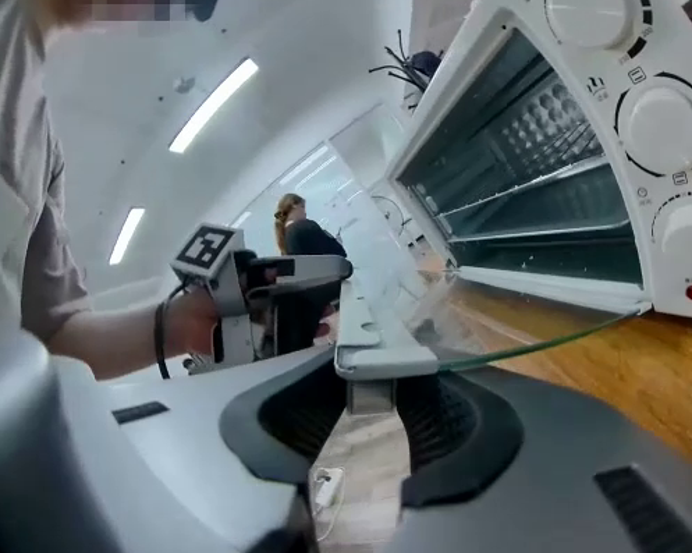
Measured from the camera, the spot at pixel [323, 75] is 2.17 metres away.
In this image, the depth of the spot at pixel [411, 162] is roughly 0.29 metres.
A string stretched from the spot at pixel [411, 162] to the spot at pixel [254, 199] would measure 3.16 metres.
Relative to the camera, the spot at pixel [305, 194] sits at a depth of 2.77 metres.
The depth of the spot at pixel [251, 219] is 3.02 metres.
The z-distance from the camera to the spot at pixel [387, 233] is 2.68 metres.
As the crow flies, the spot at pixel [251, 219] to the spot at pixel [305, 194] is 0.95 metres.
